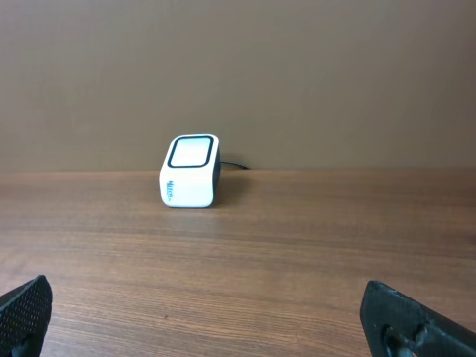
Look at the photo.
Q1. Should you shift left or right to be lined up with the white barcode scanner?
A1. left

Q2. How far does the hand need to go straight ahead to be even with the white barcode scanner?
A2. 403 mm

